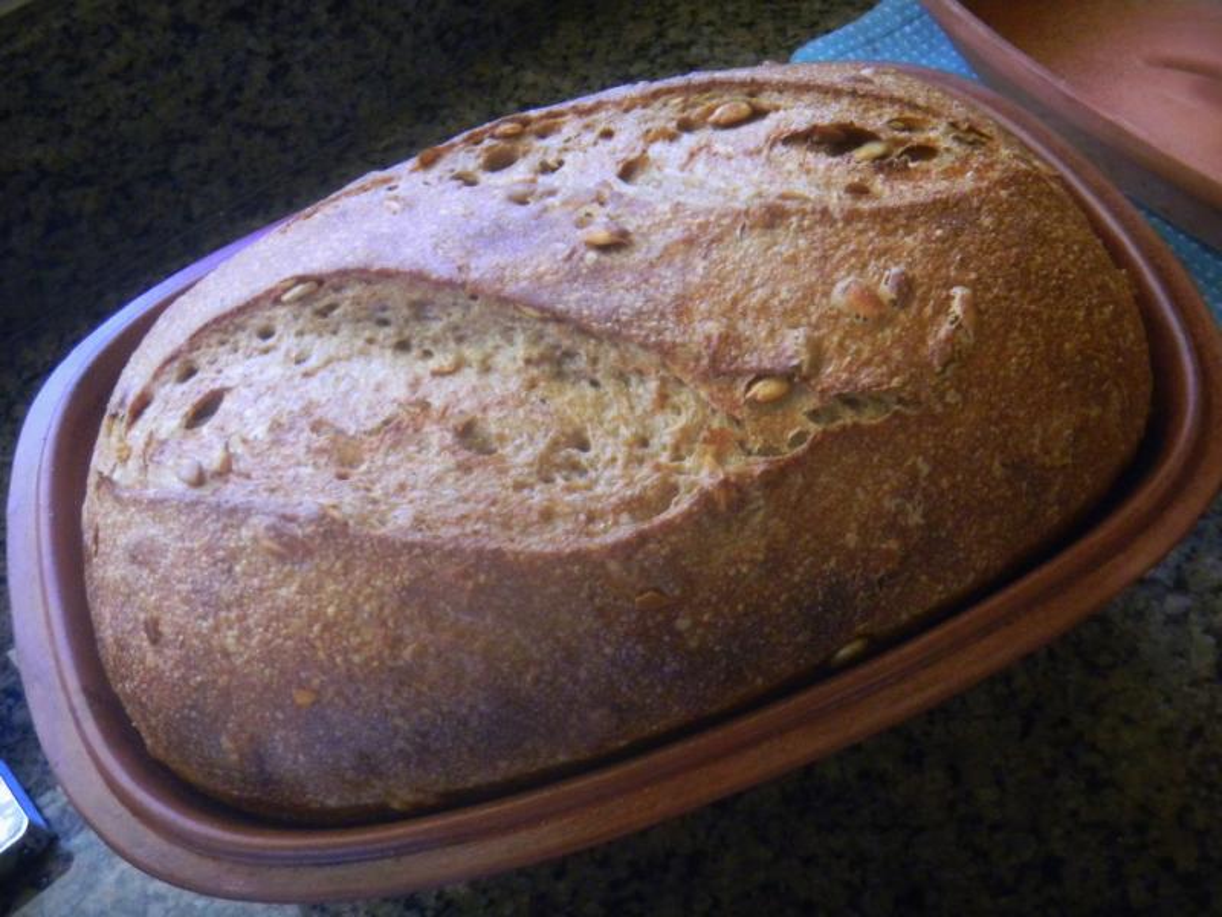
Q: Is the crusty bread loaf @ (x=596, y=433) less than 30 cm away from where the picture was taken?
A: No.
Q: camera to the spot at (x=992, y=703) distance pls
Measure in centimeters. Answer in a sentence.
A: The distance between the lens and the spot at (x=992, y=703) is 51.2 cm.
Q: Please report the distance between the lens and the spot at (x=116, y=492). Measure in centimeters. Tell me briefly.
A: The depth at the spot at (x=116, y=492) is 47.9 cm.
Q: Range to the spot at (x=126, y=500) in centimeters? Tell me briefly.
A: The depth at the spot at (x=126, y=500) is 47.4 cm.
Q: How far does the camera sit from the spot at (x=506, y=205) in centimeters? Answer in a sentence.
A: Measured from the camera, the spot at (x=506, y=205) is 49.1 cm away.
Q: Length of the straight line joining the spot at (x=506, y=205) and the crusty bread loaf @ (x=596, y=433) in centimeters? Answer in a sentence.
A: The distance separating the spot at (x=506, y=205) and the crusty bread loaf @ (x=596, y=433) is roughly 7.4 cm.
